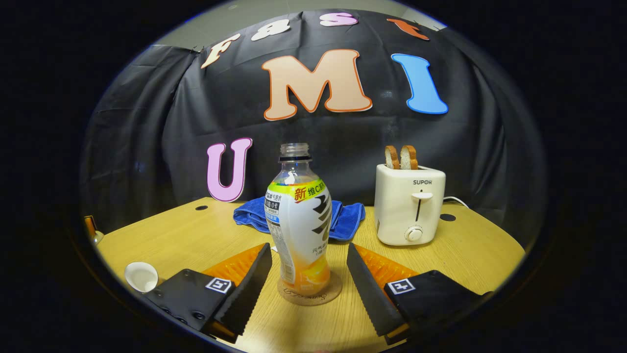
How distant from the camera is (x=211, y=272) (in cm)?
7.4

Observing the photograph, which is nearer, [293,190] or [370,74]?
[293,190]

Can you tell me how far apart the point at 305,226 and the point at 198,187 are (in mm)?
772

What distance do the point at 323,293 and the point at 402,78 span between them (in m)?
0.63

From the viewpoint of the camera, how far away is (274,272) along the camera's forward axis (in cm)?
20.2

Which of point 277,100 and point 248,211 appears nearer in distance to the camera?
point 248,211

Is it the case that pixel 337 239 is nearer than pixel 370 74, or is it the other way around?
pixel 337 239

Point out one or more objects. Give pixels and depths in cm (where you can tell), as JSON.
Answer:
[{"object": "water bottle", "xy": [299, 230]}, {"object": "table", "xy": [196, 235], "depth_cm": 29.0}, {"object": "coaster", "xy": [309, 295], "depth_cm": 14.4}]

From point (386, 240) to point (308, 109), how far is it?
18.31 inches

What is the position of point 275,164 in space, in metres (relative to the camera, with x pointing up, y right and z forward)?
(0.065, -0.139, 0.536)

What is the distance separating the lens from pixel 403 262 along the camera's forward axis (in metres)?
0.20

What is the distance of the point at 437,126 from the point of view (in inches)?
13.37

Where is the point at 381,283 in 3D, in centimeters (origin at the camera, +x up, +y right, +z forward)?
(-7.5, 4.3, 7.3)

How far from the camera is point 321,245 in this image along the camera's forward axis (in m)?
0.13

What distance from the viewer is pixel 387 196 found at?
238 millimetres

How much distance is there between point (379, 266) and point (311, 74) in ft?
1.92

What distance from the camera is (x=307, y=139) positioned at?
0.48 meters

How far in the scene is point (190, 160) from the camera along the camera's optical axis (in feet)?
1.94
